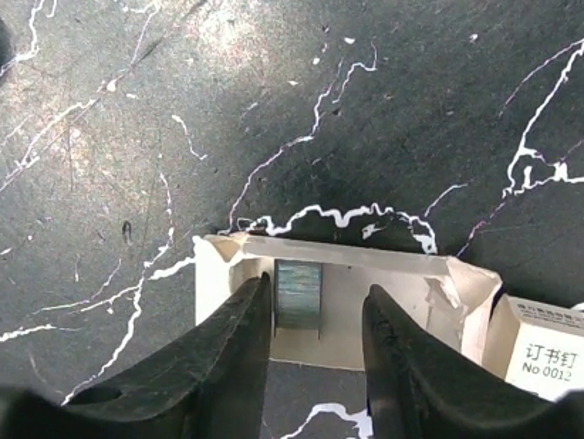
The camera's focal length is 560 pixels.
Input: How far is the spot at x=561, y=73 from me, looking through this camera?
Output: ~13.1cm.
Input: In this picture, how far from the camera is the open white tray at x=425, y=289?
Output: ~14.9cm.
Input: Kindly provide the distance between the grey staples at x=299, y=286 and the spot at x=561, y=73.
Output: ~8.5cm.
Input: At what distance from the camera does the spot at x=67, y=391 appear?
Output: ~17.0cm.
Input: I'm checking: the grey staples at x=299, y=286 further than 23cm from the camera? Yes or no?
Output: No.
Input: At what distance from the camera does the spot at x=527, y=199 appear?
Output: ~14.2cm.
